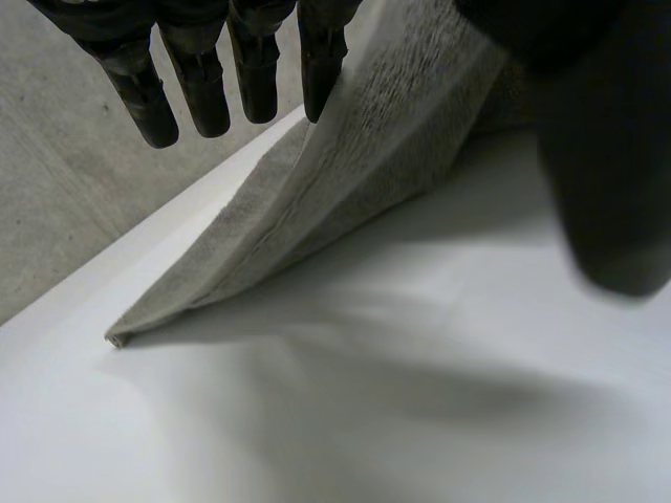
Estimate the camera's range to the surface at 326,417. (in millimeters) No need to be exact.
161 millimeters.
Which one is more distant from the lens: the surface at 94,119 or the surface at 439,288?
The surface at 94,119.
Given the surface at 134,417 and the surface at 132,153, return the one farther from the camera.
The surface at 132,153.
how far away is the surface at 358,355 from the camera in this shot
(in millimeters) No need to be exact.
179 millimeters.
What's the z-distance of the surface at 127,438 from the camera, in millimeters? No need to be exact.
202 millimeters.
